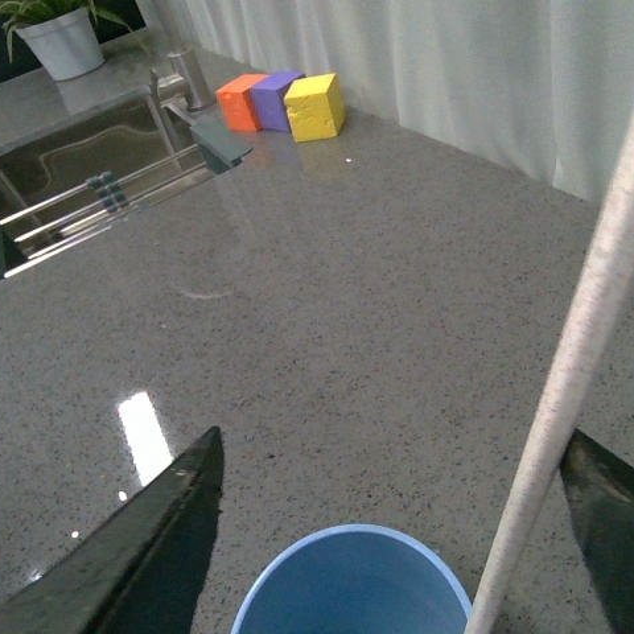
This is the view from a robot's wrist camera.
* **alignment offset from the tool axis to the blue cup at 355,560:** left: 0 cm, down: 11 cm
* **TCP advance needed to reach the blue cup at 355,560:** 5 cm
